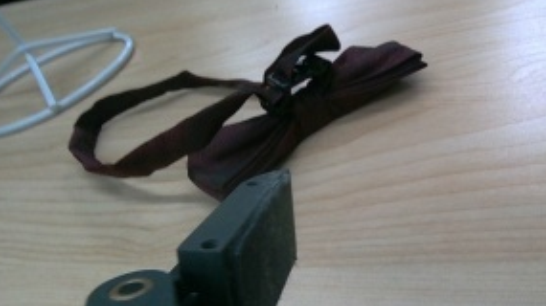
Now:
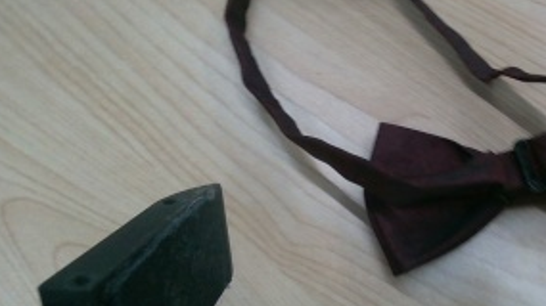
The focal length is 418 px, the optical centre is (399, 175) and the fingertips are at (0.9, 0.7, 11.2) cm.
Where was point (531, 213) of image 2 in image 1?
[329, 129]
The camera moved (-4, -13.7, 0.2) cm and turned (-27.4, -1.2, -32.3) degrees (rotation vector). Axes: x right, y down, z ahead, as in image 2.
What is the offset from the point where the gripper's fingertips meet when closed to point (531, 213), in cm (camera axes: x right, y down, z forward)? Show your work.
Same point in image 1: (329, 129)
Lens distortion: small
Corrected for the turn = (329, 129) rotated by (27.4, 1.2, 32.3) degrees = (430, -129)
Disparity in y = -129 - 213 = -342 px
Pixels from centre = -129 - 175 = -304 px
Depth = (focal length * move down - pixels from centre * move ahead) / disparity = (418 * (-13.7) - (-304) * 0.2) / (-342) = (-5726.6 - (-60.8)) / (-342) = -5665.8 / (-342) = 16.6 cm
Right of the camera = (x - centre x) * depth / focal length = (531 - 399) * 16.6 / 418 = 5.2 cm
Down from the camera = (y - centre y) * depth / focal length = (213 - 175) * 16.6 / 418 = 1.5 cm
Offset = (right, down, depth) - fingertips = (5.2, 1.5, 16.6) - (0.9, 0.7, 11.2) = (4.3, 0.8, 5.4) cm
Between the fingers? no
